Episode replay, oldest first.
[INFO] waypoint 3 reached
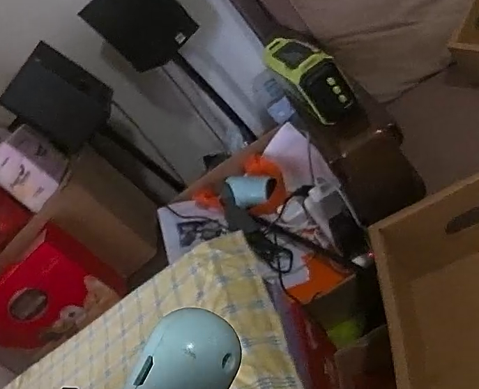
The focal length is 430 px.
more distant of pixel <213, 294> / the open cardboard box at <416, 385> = pixel <213, 294>
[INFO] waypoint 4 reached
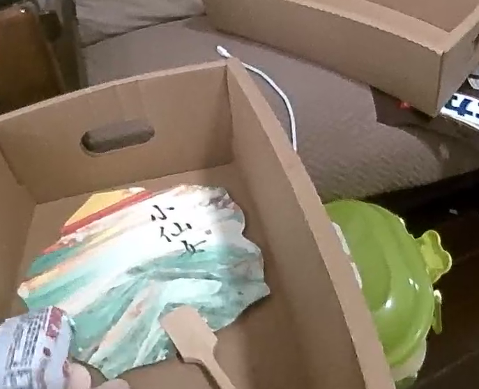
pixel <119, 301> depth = 30.6 cm
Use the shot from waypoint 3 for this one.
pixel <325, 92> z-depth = 52.7 cm
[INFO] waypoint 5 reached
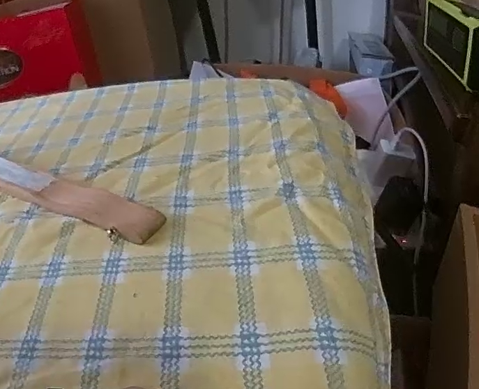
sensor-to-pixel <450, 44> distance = 45.2 cm
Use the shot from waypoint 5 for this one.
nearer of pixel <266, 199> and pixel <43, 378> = pixel <43, 378>
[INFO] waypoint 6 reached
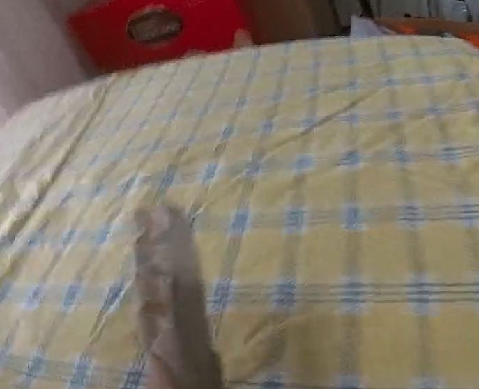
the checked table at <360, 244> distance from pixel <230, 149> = 12.1 cm
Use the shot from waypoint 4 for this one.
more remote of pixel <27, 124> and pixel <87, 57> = pixel <87, 57>
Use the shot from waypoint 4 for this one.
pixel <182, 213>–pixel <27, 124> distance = 16.3 cm
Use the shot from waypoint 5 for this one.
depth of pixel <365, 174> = 60.1 cm
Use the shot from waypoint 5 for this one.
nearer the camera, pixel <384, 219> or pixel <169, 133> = pixel <169, 133>
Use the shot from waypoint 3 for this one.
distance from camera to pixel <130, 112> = 119.9 cm
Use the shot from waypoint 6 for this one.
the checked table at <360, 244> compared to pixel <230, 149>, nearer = the checked table at <360, 244>
